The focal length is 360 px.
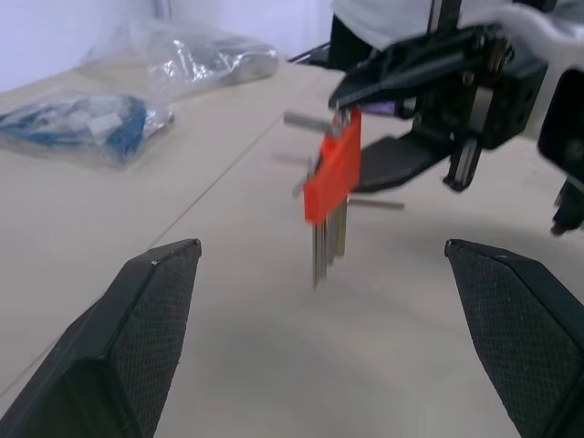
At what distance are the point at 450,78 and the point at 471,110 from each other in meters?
0.024

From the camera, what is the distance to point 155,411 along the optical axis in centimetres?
6.9

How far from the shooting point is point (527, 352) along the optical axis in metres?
0.068

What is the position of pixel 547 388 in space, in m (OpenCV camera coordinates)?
(0.045, 0.030, 0.063)

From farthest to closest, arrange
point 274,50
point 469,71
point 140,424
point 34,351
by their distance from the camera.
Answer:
point 274,50 > point 34,351 > point 469,71 > point 140,424

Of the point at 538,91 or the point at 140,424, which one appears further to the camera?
the point at 538,91

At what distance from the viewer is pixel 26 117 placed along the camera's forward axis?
41.9 centimetres

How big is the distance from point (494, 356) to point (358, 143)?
0.081 meters

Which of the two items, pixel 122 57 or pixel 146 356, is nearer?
pixel 146 356

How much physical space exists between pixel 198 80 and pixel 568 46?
19.99 inches

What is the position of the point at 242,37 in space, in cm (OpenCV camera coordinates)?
(-9.1, -33.3, 65.3)

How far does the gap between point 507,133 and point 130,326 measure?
0.164 meters

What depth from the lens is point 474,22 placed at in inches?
6.21

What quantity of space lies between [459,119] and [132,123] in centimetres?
37.2

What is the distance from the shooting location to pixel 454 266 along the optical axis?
0.317 ft

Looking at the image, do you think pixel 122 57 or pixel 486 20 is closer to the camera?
pixel 486 20

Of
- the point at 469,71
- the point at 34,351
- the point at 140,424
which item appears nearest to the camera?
the point at 140,424

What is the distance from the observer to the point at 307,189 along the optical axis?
0.114 meters

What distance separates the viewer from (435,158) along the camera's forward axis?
162 millimetres

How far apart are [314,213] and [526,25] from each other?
0.132 meters

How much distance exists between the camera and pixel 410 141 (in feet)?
0.557

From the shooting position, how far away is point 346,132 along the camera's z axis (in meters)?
0.124

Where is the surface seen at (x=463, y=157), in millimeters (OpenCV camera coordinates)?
(82, -31, 173)
